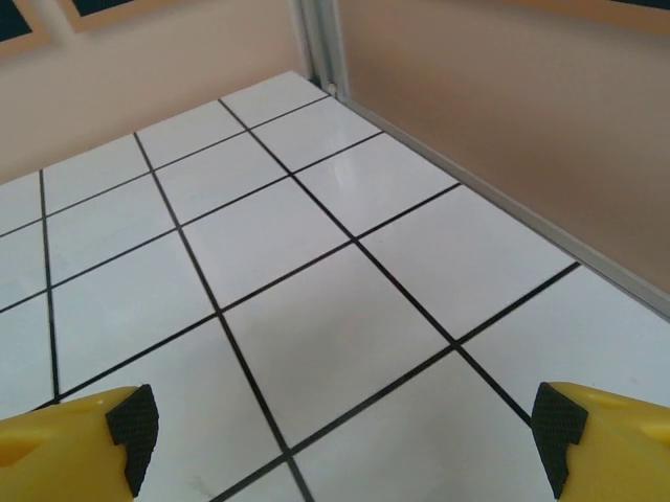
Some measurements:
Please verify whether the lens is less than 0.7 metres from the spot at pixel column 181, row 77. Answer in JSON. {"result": true}
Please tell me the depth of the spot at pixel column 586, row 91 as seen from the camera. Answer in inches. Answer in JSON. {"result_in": 9.7}
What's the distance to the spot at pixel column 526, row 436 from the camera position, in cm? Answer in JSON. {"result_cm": 18.0}
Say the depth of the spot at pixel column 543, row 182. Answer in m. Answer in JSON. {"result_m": 0.294}
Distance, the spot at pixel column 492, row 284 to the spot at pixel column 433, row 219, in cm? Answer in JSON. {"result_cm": 6.6}
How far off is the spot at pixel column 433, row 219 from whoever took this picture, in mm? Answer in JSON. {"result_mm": 284}
